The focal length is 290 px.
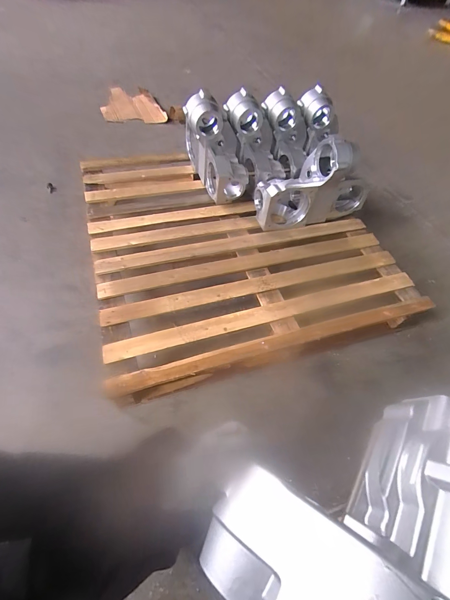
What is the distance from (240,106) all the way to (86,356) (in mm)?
1068

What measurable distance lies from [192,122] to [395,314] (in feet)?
3.34

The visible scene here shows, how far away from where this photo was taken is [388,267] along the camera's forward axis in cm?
109.6

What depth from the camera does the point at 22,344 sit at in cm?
97.5

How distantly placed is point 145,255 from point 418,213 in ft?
4.59

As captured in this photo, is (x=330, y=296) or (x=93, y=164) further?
(x=93, y=164)

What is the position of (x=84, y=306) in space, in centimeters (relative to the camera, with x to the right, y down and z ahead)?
(-52.4, 2.4, 107.4)

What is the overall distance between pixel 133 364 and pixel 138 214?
0.60 m

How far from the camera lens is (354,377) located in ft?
3.30

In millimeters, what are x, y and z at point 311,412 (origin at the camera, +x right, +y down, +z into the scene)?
(283, 368, 939)

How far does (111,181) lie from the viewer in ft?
4.24

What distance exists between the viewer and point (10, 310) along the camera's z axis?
1.02 m

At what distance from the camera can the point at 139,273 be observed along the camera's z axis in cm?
101.4

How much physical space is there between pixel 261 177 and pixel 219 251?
0.35m

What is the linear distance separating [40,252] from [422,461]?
55.51 inches

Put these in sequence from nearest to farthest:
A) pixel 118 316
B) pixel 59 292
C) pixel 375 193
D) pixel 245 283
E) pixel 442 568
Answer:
pixel 442 568, pixel 118 316, pixel 245 283, pixel 59 292, pixel 375 193

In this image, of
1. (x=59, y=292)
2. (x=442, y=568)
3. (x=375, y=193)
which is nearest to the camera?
(x=442, y=568)

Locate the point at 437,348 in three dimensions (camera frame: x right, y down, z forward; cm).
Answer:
(82.7, 18.7, 112.1)

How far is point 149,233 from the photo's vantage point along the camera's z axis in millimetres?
1114

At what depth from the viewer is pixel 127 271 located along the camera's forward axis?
3.316 feet

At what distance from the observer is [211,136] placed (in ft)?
3.66

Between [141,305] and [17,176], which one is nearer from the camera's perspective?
[141,305]

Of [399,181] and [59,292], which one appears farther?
[399,181]
